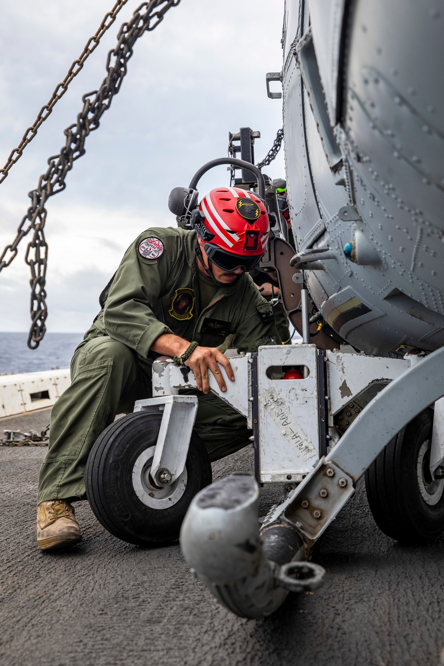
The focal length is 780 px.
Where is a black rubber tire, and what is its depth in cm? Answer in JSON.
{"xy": [120, 482], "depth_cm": 198.4}
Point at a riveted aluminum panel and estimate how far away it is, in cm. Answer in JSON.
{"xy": [287, 415], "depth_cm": 197.9}
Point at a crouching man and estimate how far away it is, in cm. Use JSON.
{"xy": [157, 323], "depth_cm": 221.6}
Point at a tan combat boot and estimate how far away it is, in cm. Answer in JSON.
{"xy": [57, 525], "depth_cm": 209.0}
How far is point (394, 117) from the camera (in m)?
1.260
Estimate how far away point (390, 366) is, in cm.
202.4
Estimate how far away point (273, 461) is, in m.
1.971
